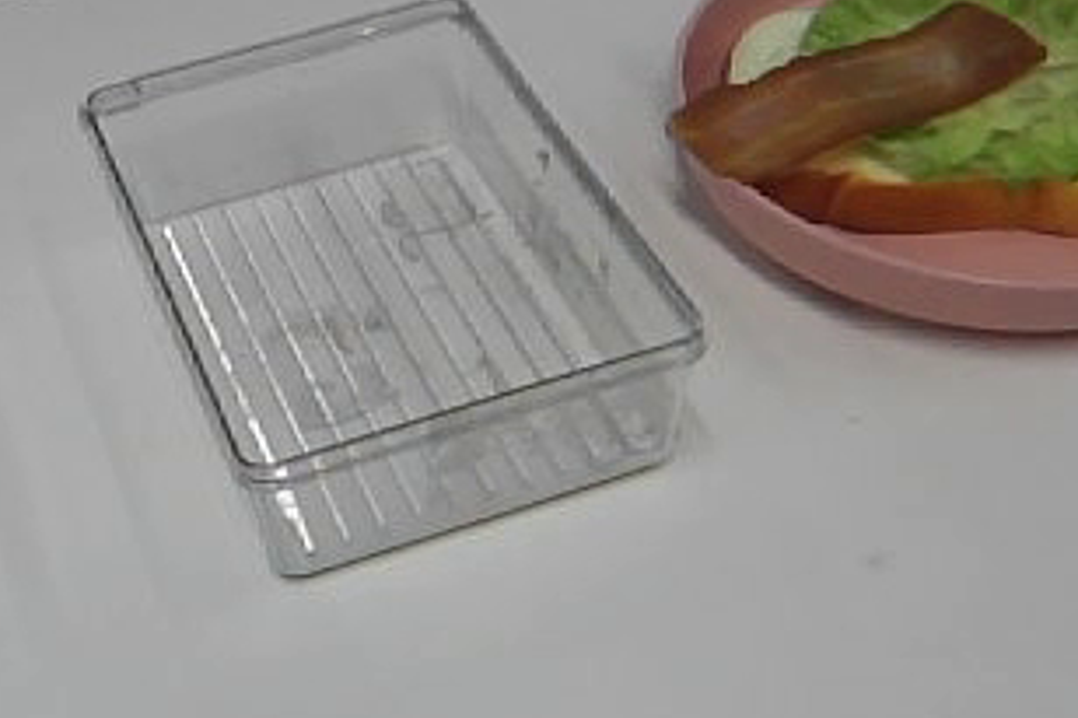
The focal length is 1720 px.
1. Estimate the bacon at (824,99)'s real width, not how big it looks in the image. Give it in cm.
about 2.9 cm
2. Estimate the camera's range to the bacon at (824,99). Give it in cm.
about 53.6 cm
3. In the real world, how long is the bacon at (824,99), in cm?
about 11.6 cm
